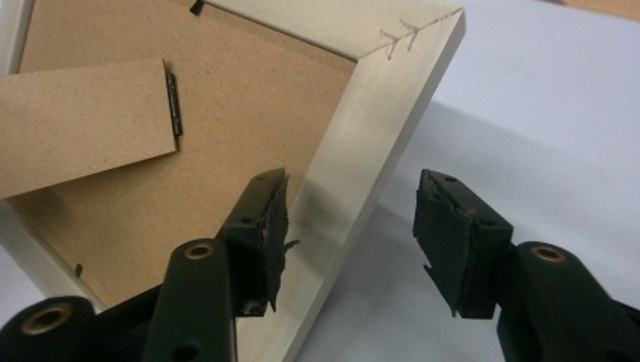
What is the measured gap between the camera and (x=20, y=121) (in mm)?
130

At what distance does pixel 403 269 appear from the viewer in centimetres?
17.1

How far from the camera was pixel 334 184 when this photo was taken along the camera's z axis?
11.2cm

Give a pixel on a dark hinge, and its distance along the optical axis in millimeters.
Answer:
(172,101), 144 millimeters

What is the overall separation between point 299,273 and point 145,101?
0.097 meters

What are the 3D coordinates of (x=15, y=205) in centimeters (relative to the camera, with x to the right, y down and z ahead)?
(-18.3, 1.5, 19.6)

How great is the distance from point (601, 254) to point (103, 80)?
0.790 feet

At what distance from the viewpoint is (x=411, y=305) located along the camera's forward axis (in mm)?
163

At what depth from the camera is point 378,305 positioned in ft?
0.543

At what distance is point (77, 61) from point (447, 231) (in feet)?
0.656

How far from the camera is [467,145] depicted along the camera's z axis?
194 mm

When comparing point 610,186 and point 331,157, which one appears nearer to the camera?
point 331,157

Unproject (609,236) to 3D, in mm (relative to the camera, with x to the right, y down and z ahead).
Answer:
(144, 28, 162)

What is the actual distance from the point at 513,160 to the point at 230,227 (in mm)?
175

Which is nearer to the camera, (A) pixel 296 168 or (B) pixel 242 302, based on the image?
(B) pixel 242 302

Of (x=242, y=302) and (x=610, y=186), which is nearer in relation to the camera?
(x=242, y=302)

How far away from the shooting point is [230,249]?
0.229 feet

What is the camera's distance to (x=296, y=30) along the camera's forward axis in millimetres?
119
